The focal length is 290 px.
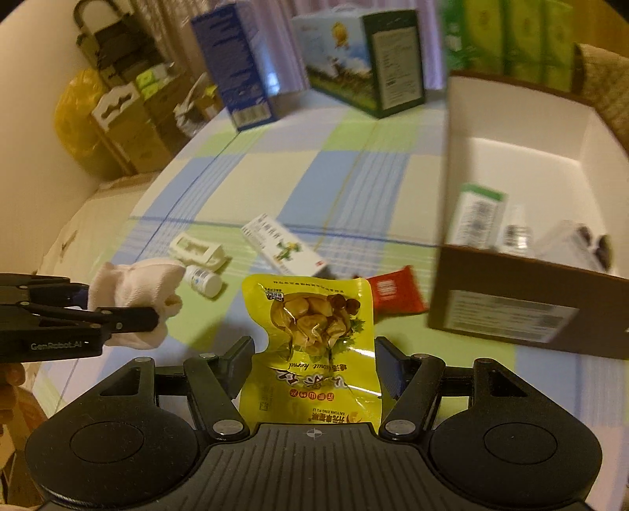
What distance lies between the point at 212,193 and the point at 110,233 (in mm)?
873

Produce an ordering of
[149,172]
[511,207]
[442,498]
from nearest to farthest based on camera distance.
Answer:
[442,498] → [511,207] → [149,172]

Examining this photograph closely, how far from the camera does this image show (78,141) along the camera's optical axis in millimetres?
1052

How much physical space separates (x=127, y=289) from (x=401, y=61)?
0.522 m

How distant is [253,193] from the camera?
427mm

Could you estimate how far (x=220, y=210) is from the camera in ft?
1.388

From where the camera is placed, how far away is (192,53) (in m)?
1.303

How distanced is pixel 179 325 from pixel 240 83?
0.459m

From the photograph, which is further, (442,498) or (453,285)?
(453,285)

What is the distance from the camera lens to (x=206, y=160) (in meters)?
0.533

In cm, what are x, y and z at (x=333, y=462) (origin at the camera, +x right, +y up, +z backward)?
(0.4, -3.6, -4.8)

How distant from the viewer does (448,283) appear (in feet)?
0.605

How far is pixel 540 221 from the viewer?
0.278 metres

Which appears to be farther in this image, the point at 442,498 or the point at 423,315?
the point at 423,315

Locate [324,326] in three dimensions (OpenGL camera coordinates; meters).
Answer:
(0.005, -0.026, -0.143)

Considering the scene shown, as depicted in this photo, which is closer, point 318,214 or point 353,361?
point 353,361

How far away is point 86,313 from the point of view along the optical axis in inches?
5.71

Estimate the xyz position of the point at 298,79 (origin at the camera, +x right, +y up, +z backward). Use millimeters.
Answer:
(-38, 492, -634)

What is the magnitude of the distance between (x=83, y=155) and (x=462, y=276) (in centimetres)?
176.1

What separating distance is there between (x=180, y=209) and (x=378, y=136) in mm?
353

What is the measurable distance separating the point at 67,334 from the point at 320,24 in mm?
598

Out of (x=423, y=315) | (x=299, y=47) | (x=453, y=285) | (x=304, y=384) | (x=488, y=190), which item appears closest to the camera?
(x=304, y=384)

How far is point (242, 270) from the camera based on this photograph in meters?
0.344
